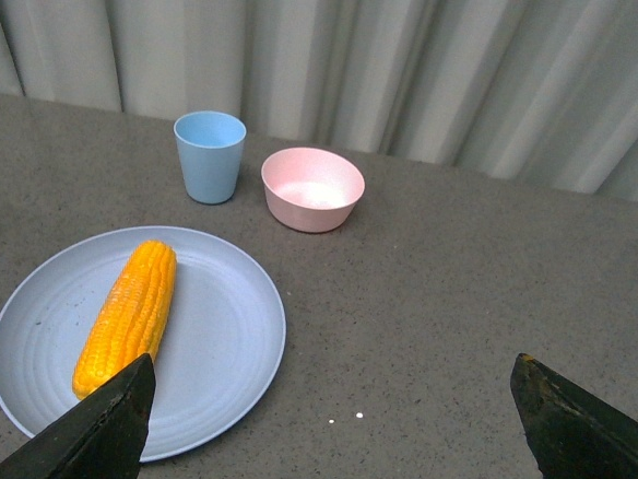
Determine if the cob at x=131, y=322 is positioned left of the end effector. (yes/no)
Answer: yes
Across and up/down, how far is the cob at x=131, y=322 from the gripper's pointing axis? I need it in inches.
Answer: left 4.9 inches, down 5.0 inches
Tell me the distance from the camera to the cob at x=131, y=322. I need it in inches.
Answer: 12.7 inches
